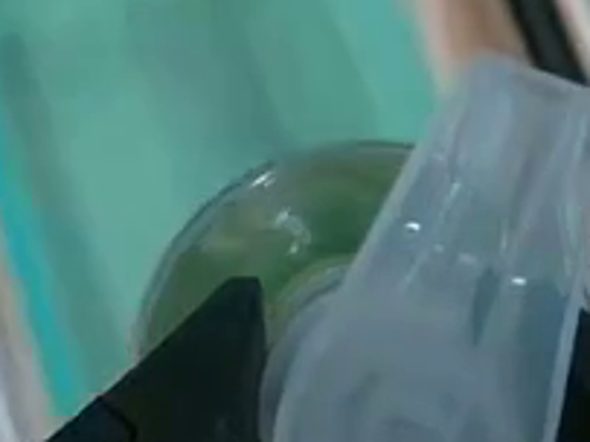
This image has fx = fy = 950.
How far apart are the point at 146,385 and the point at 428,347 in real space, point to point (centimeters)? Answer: Approximately 2.4 cm
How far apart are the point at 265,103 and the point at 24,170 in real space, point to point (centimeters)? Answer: Approximately 11.6 cm
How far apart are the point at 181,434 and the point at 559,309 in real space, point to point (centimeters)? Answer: Approximately 3.5 cm
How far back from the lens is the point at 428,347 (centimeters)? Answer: Approximately 8.0 cm
